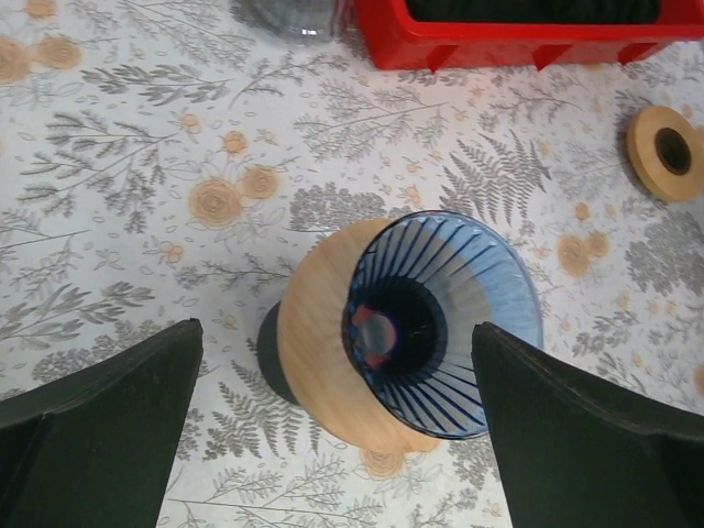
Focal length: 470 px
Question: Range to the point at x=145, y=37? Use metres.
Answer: Somewhere near 0.380 meters.

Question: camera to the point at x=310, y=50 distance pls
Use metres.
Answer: Its depth is about 0.436 meters.

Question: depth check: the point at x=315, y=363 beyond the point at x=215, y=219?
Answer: No

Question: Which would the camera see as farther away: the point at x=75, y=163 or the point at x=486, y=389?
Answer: Probably the point at x=75, y=163.

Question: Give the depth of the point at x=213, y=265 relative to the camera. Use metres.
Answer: 0.359 meters.

